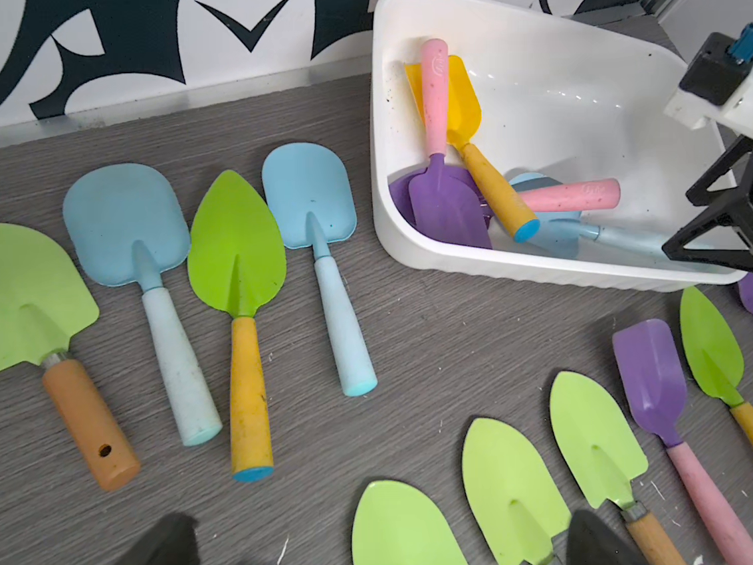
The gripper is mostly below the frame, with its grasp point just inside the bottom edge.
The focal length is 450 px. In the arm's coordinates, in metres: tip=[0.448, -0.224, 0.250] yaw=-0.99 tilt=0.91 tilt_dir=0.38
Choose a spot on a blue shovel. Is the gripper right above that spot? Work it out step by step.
Blue shovel: pixel (121, 210)
Where the gripper would land: (286, 513)
Gap right in the picture ≈ -0.133 m
Gap up in the picture ≈ 0.187 m
Picture right, in the arm's axes = (cos(yaw), sin(yaw)) = (cos(-0.99), sin(-0.99)) = (0.549, -0.836)
Picture up, in the arm's axes = (-sin(yaw), cos(yaw)) = (0.836, 0.549)
Move = gap right * picture right + gap up * picture up = -0.133 * (0.549, -0.836) + 0.187 * (0.836, 0.549) = (0.083, 0.214) m
Goal = tip + move = (0.448, -0.224) + (0.083, 0.214) = (0.531, -0.010) m
Distance to move = sqrt(0.083^2 + 0.214^2) = 0.230 m
Lined up (within 0.02 m)? 0.230 >= 0.02, so no
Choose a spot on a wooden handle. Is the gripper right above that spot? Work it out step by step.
Wooden handle: pixel (99, 437)
Where the gripper would land: (286, 513)
Gap right in the picture ≈ -0.112 m
Gap up in the picture ≈ 0.039 m
Picture right, in the arm's axes = (cos(yaw), sin(yaw)) = (cos(-0.99), sin(-0.99)) = (0.549, -0.836)
Picture up, in the arm's axes = (-sin(yaw), cos(yaw)) = (0.836, 0.549)
Move = gap right * picture right + gap up * picture up = -0.112 * (0.549, -0.836) + 0.039 * (0.836, 0.549) = (-0.029, 0.115) m
Goal = tip + move = (0.448, -0.224) + (-0.029, 0.115) = (0.419, -0.109) m
Distance to move = sqrt((-0.029)^2 + 0.115^2) = 0.119 m
Lined up (within 0.02 m)? 0.119 >= 0.02, so no
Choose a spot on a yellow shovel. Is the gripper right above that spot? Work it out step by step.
Yellow shovel: pixel (515, 215)
Where the gripper would land: (286, 513)
Gap right in the picture ≈ 0.167 m
Gap up in the picture ≈ 0.210 m
Picture right, in the arm's axes = (cos(yaw), sin(yaw)) = (cos(-0.99), sin(-0.99)) = (0.549, -0.836)
Picture up, in the arm's axes = (-sin(yaw), cos(yaw)) = (0.836, 0.549)
Move = gap right * picture right + gap up * picture up = 0.167 * (0.549, -0.836) + 0.210 * (0.836, 0.549) = (0.267, -0.024) m
Goal = tip + move = (0.448, -0.224) + (0.267, -0.024) = (0.715, -0.248) m
Distance to move = sqrt(0.267^2 + (-0.024)^2) = 0.268 m
Lined up (within 0.02 m)? 0.268 >= 0.02, so no
